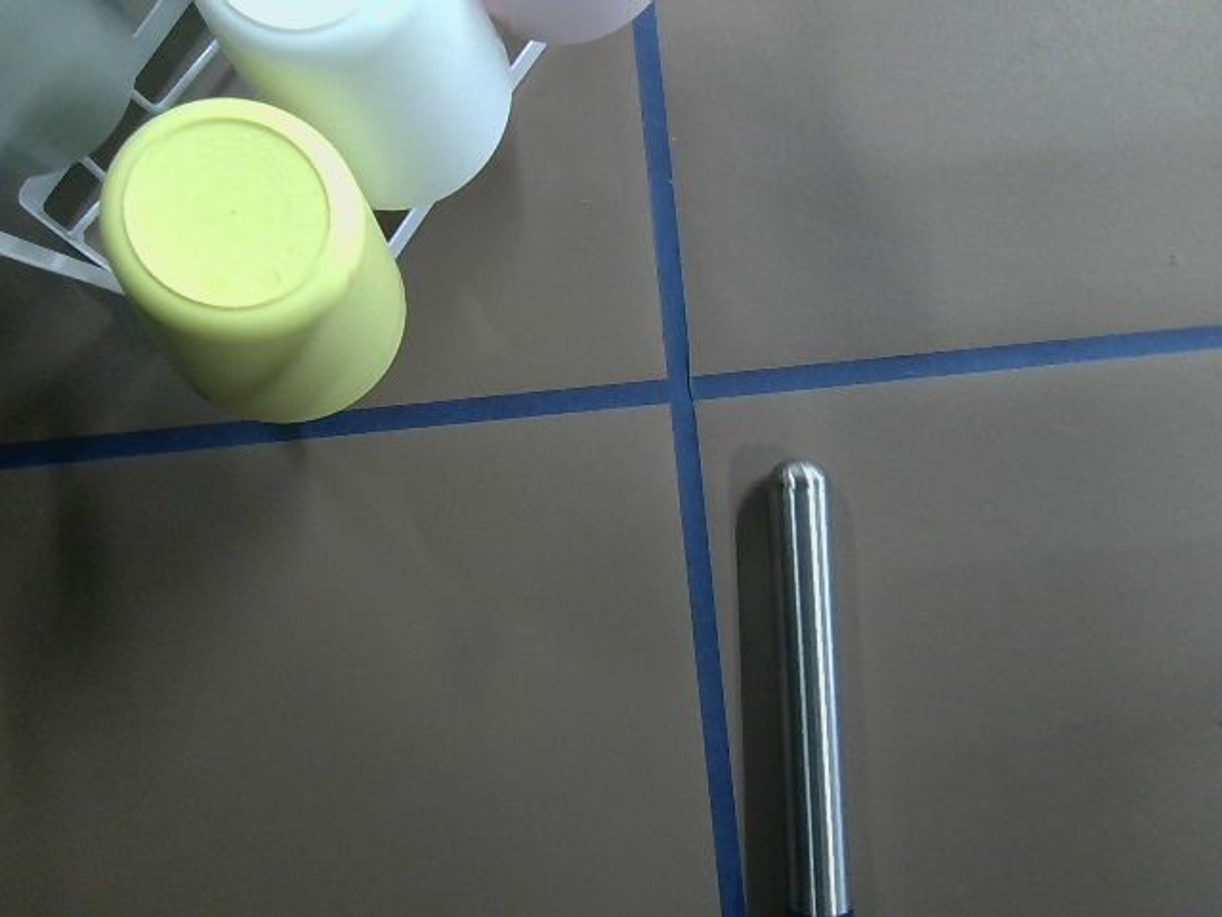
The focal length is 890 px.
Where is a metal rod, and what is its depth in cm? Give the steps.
Pixel: (799, 488)
Edge pixels: (783, 691), (836, 688)
Span in the image = √((836 - 783)² + (691 - 688)²) = 53 px
Real span ≈ 2.0 cm
Depth = focal length · real span / span in the image = 890 · 2.0 / 53 = 33.6 cm
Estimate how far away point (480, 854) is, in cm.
35.7
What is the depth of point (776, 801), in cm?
35.8
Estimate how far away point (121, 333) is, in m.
0.35
